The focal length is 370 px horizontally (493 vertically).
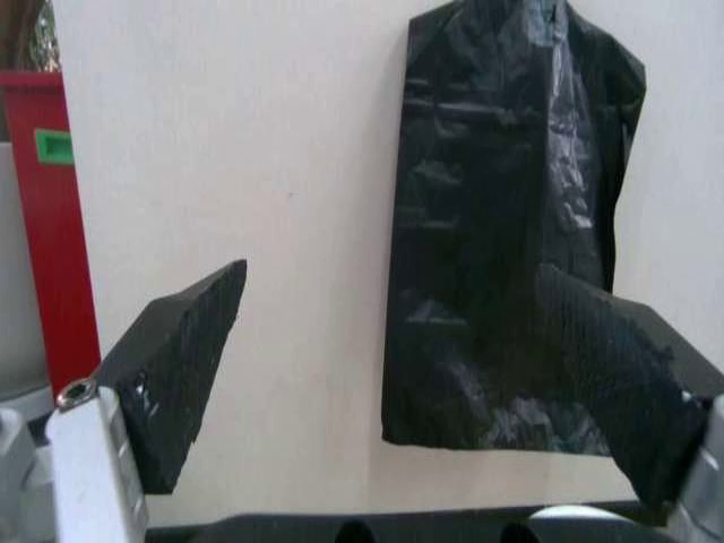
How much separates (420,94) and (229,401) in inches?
17.19

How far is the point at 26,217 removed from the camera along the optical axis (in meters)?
0.590

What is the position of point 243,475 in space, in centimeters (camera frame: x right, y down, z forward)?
(-19.3, 25.2, 60.8)

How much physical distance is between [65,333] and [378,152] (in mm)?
588

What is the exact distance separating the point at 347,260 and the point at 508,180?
232 mm

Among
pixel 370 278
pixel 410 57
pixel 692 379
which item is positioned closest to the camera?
pixel 692 379

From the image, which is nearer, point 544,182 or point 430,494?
point 544,182

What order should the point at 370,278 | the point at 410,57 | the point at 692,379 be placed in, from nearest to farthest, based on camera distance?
the point at 692,379
the point at 410,57
the point at 370,278

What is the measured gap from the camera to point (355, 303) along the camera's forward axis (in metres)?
0.558

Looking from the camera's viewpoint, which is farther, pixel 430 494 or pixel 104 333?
pixel 430 494

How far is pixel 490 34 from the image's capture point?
1.469ft

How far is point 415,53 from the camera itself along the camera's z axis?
1.442 ft

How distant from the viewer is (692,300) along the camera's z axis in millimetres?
634

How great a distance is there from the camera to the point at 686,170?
0.570 m

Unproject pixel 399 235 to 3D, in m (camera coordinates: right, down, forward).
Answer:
(0.051, -0.036, 0.463)

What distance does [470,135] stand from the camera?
0.454 meters

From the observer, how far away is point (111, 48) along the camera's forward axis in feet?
1.420

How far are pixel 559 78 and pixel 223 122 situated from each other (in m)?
0.428

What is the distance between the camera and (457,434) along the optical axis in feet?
1.623

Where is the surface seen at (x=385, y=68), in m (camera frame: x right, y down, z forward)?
(0.034, -0.203, 0.480)

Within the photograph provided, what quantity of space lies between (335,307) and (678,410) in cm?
49.1

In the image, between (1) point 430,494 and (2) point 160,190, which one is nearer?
(2) point 160,190

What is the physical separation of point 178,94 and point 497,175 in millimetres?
409
